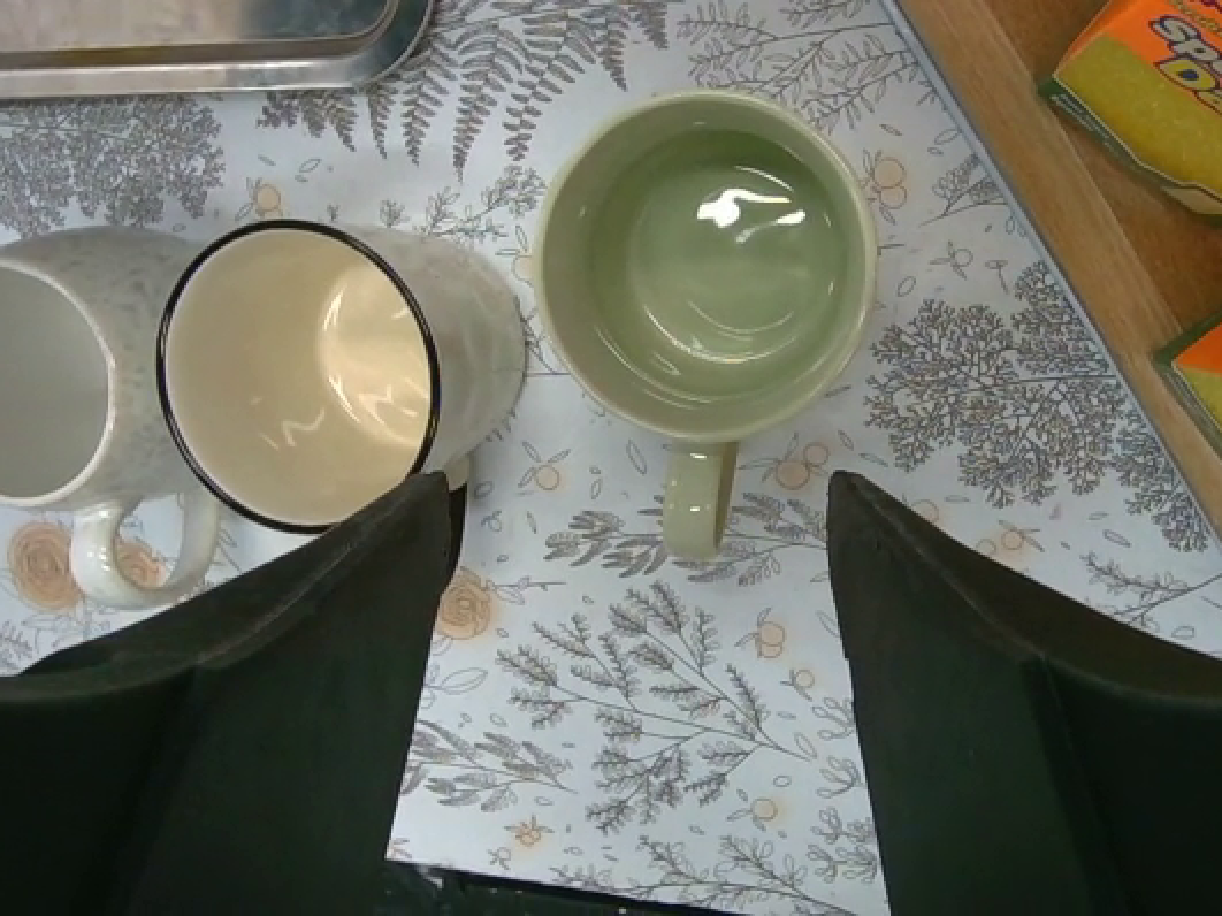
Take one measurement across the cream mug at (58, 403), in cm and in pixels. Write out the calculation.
Real span ~ 10.8 cm
Endpoints: (44, 236), (74, 578)
Span in pixels = sqrt((74 - 44)**2 + (578 - 236)**2) = 343 px
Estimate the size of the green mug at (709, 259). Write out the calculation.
Real span ~ 8.6 cm
Endpoints: (607, 406), (804, 125)
Span in pixels = sqrt((804 - 607)**2 + (406 - 125)**2) = 343 px
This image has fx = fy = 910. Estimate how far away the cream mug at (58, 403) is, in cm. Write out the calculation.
Distance from the camera = focal length * real span / span in pixels = 910 * 10.8 / 343 = 28.7 cm
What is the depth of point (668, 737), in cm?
34.1
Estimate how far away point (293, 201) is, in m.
0.340
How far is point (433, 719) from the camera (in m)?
0.359
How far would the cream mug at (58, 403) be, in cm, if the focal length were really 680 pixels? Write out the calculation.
Distance from the camera = focal length * real span / span in pixels = 680 * 10.8 / 343 = 21.4 cm
